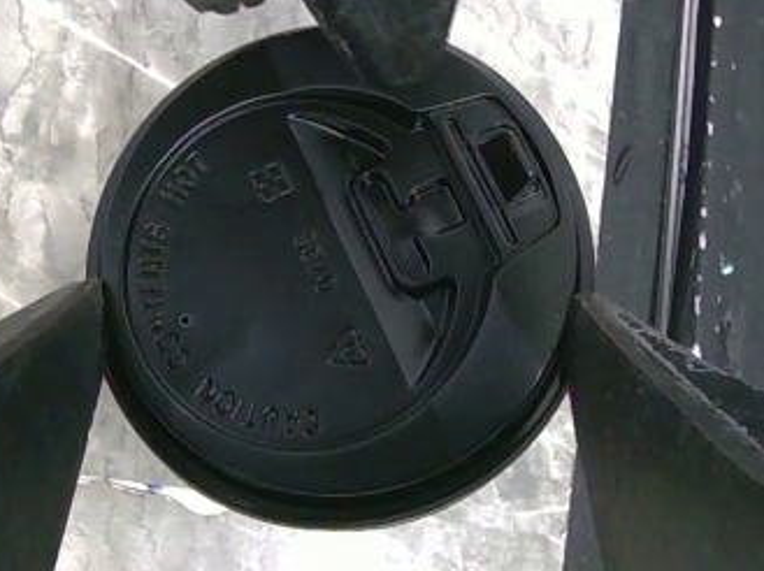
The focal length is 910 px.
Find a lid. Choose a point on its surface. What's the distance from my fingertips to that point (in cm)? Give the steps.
Where the fingertips would meet: at (334, 313), depth ≈ 14.9 cm
Lid: at (340, 263), depth ≈ 14.9 cm
Forward = object depth - fingertip depth = 14.9 - 14.9 = 0.0 cm
Right of the fingertips ≈ 0.1 cm
Down from the fingertips ≈ -0.8 cm
Distance = √(forward² + right² + down²) = √(0.0² + 0.1² + (-0.8)²) = 0.8 cm
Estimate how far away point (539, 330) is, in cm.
14.3
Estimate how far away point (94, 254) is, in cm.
15.1
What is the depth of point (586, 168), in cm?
31.1
